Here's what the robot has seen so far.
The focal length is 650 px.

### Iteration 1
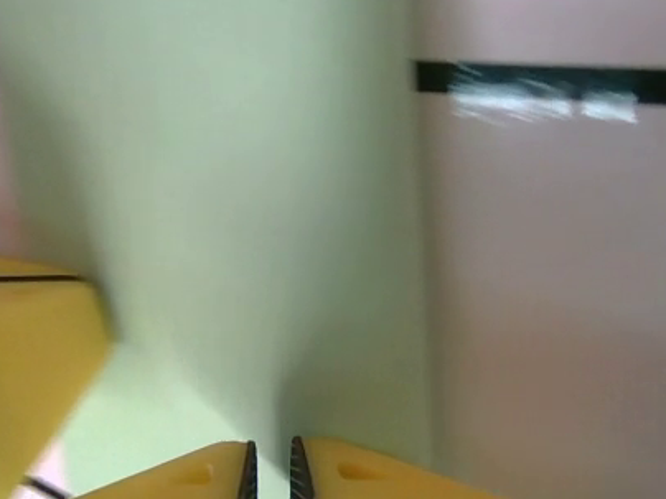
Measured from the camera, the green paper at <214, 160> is 10 cm away.

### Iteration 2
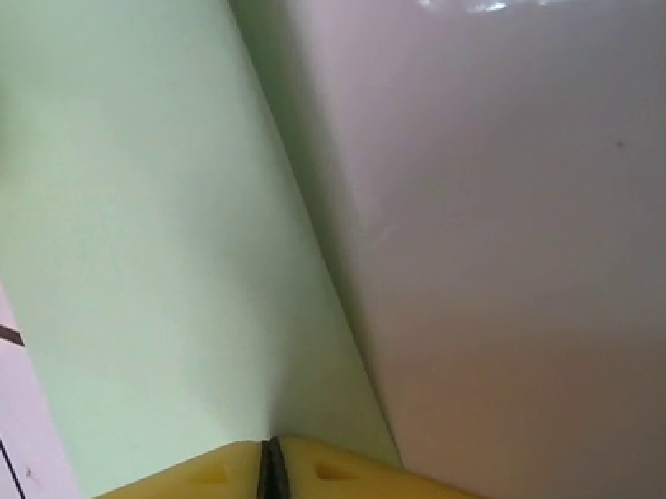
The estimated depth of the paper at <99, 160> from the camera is 9 cm.
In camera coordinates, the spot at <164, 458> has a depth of 12 cm.
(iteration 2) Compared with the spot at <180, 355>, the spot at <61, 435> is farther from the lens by 5 cm.

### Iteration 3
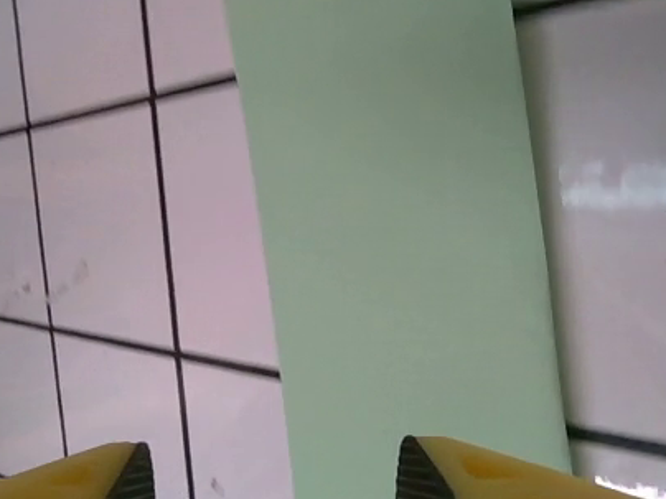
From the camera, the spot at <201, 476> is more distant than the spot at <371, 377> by 6 cm.

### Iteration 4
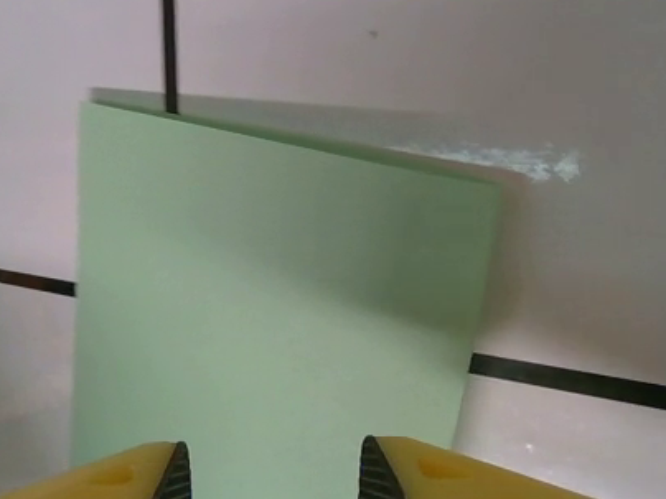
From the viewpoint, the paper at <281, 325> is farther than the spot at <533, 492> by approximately 6 cm.
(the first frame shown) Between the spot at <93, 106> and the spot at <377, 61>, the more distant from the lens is the spot at <93, 106>.
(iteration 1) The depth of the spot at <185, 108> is 10 cm.

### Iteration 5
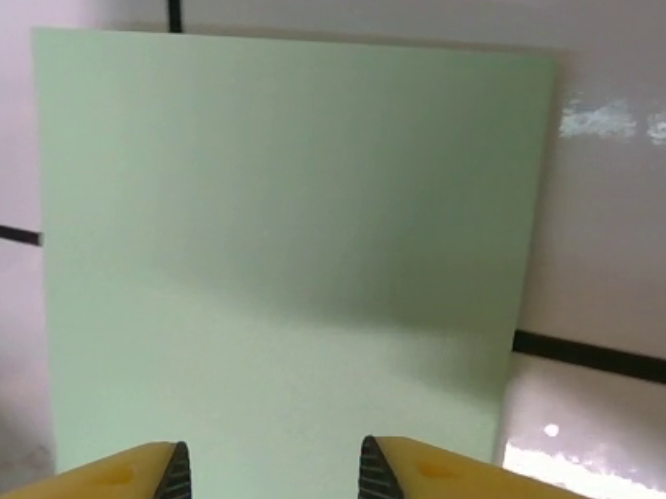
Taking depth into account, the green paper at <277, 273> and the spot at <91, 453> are 9 cm apart.
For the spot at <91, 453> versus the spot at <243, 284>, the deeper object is the spot at <91, 453>.
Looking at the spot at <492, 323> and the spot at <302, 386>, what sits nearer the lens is the spot at <492, 323>.
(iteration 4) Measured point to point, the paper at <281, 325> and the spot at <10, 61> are 9 cm apart.
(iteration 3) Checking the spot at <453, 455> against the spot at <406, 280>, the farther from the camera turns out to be the spot at <406, 280>.
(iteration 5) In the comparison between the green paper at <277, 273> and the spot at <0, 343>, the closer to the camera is the green paper at <277, 273>.
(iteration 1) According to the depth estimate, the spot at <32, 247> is 13 cm from the camera.
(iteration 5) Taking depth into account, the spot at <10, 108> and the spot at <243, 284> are 8 cm apart.
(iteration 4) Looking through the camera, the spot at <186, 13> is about 13 cm away.
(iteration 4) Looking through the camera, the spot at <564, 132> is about 11 cm away.
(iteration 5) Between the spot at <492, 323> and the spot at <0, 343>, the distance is 15 cm.
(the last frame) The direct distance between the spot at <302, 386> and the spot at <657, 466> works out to 6 cm.
